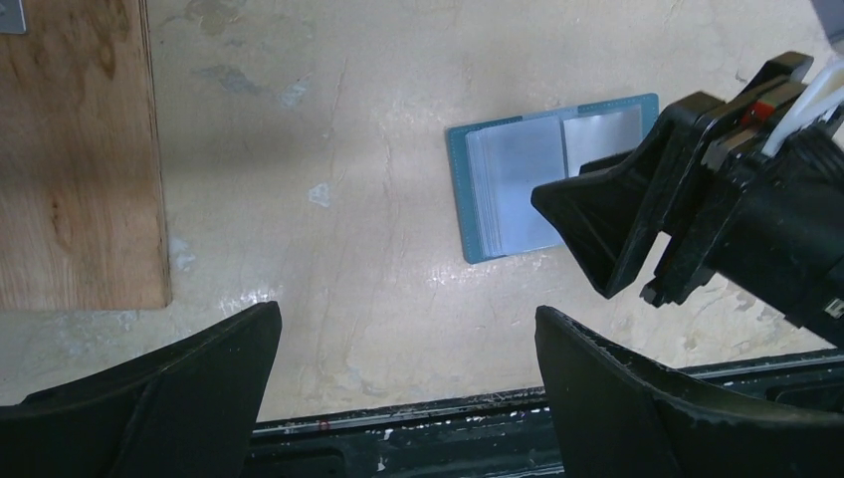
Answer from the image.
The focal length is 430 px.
The wooden board at (83, 244) lies ahead of the gripper tips, along the gripper axis, by 10.4 cm.
For alignment with the wooden board at (83, 244), the direction of travel is left.
